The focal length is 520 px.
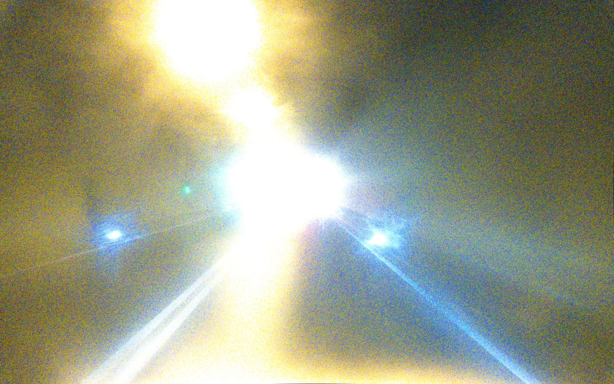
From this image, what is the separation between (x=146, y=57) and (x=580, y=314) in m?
11.9

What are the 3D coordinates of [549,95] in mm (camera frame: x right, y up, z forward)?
(3457, 1288, 7516)

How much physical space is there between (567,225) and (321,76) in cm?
1076

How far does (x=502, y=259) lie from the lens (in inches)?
349

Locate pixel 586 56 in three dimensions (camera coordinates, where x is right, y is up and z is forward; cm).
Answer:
(343, 158, 645)

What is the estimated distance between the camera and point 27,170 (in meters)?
12.9

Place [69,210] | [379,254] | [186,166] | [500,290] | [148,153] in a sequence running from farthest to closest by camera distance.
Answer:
[186,166] → [148,153] → [69,210] → [379,254] → [500,290]

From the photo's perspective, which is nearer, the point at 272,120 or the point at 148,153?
the point at 148,153

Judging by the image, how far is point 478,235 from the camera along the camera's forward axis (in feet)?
33.2

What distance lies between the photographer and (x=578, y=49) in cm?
668

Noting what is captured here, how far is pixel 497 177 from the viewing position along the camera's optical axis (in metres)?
9.73

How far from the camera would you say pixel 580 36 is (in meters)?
6.53

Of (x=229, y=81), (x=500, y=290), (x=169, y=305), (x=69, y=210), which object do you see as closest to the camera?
(x=169, y=305)

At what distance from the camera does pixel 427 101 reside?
45.3 ft

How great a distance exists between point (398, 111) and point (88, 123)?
1004cm

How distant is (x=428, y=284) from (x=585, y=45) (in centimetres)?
407

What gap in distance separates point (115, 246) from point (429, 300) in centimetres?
964

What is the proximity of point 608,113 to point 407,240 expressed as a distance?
971 cm

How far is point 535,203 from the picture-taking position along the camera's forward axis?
7.98 m

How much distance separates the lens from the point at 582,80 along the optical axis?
21.8ft

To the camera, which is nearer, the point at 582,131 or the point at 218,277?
the point at 582,131

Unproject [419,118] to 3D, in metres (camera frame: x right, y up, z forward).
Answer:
(3.17, 1.97, 15.17)

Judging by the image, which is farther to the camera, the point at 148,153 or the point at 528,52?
the point at 148,153
